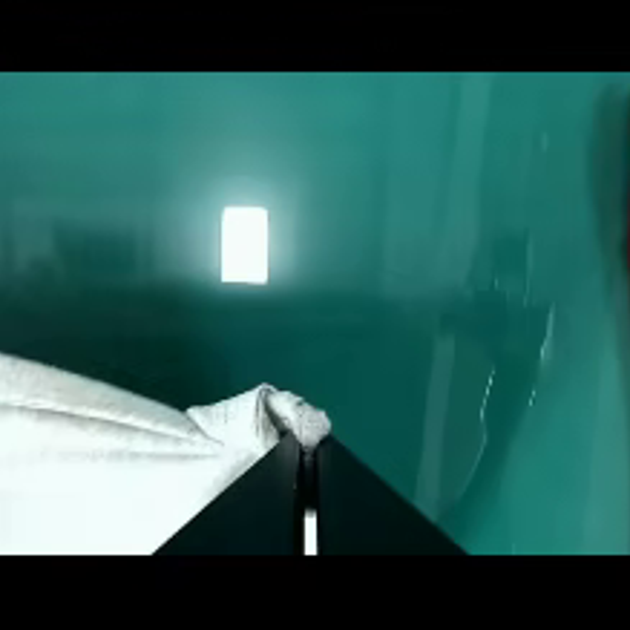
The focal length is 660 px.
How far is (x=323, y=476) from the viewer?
5.28 inches

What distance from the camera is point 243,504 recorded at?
0.119 meters

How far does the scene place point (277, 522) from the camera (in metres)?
0.115

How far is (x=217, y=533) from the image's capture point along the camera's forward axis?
108 millimetres

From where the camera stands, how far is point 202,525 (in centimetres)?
11.0

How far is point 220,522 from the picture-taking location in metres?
0.112
